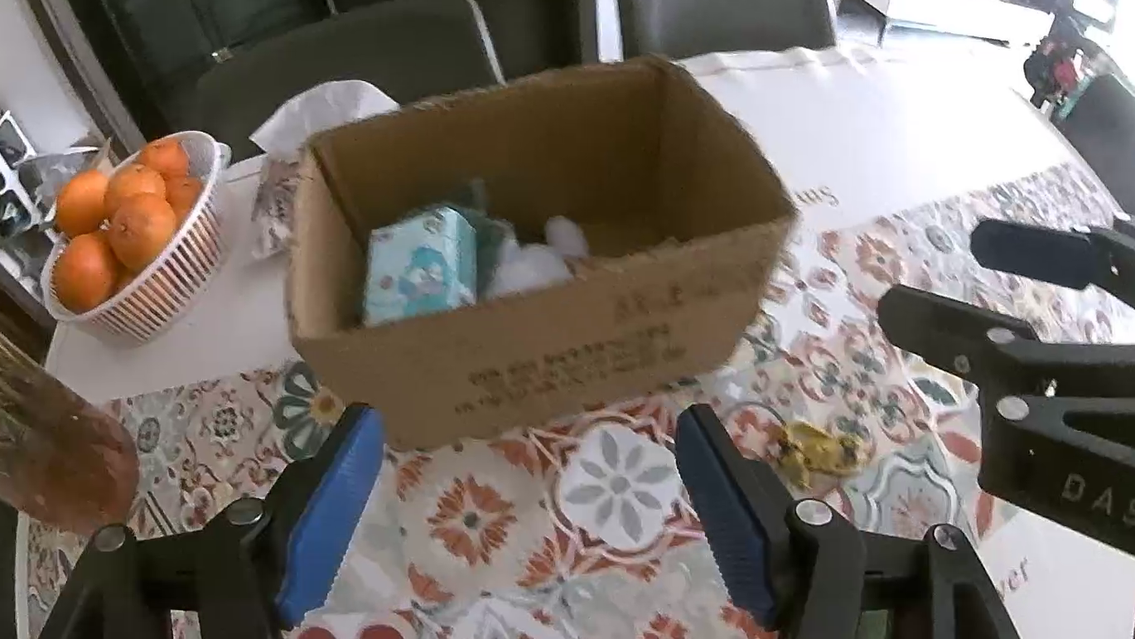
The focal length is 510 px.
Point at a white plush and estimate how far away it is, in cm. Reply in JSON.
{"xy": [535, 265], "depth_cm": 32.2}
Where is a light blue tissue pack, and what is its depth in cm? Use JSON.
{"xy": [419, 278], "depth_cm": 24.2}
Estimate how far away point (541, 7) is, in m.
1.471
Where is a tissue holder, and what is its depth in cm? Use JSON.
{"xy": [320, 116], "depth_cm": 39.6}
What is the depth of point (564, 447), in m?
0.306
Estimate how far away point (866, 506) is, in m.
0.251
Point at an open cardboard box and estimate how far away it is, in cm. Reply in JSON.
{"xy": [535, 356], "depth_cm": 24.0}
